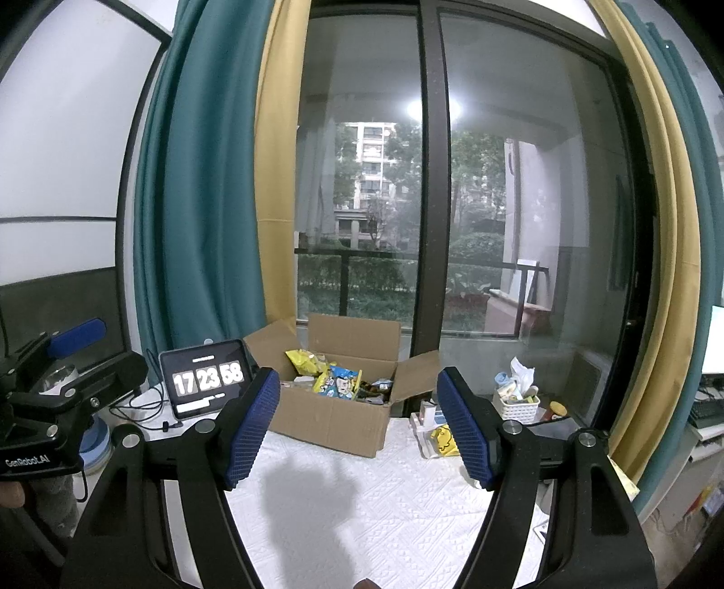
**Question:** Determine whether the yellow bag at pixel (303, 361) is positioned at a distance of less than 100 centimetres from the camera. True or false?
**Answer:** True

**Question:** whether the open cardboard box at pixel (333, 419) is farther from the viewer than the clock at pixel (206, 378)
True or false?
**Answer:** False

**Question:** Assess if the blue-and-yellow packet at pixel (342, 383) is at a larger distance from the camera than the point at (577, 351). True or false?
**Answer:** False

**Question:** please estimate depth for the point at (359, 288)
In cm, please.
**Answer:** 77.8 centimetres

